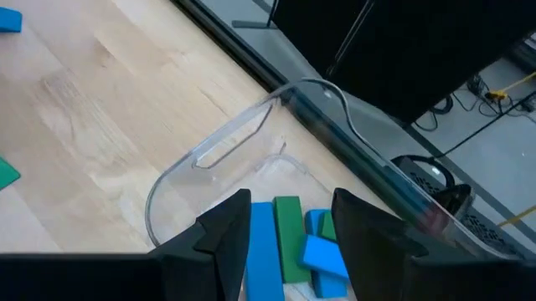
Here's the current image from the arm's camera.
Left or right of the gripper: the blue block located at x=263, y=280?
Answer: Left.
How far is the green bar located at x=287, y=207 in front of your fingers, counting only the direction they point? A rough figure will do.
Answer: 12cm.
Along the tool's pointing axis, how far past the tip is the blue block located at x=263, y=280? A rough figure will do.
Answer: 7cm.
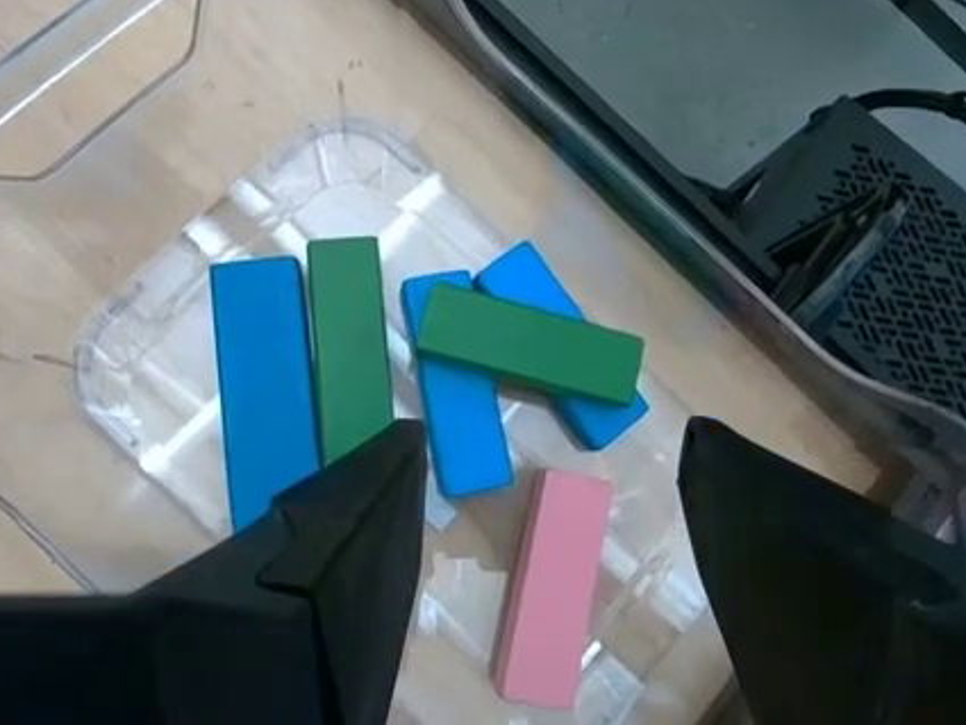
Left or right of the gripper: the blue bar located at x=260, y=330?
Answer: Left.
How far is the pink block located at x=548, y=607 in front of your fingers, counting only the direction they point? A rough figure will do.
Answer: 10cm.
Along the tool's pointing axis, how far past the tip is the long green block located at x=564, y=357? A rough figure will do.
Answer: 13cm.
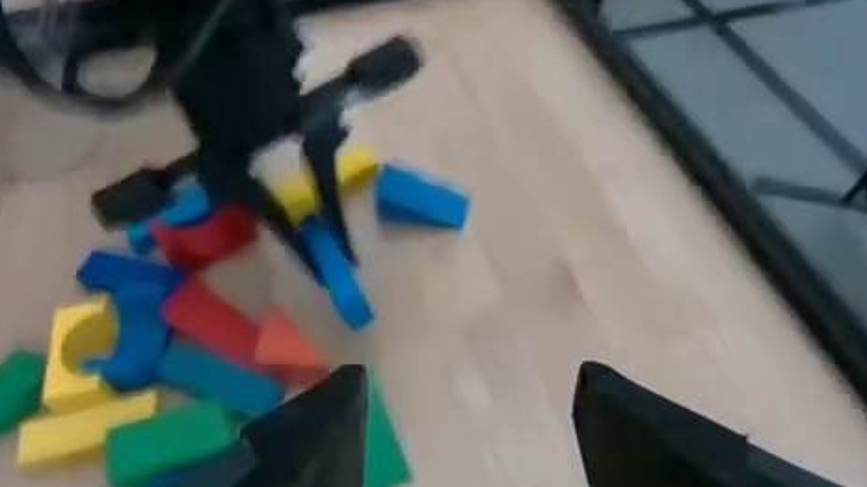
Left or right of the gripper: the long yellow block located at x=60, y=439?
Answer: Left.
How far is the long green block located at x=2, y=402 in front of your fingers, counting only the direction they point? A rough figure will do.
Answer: 19cm.
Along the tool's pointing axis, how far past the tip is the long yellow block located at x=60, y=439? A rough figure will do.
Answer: 17cm.
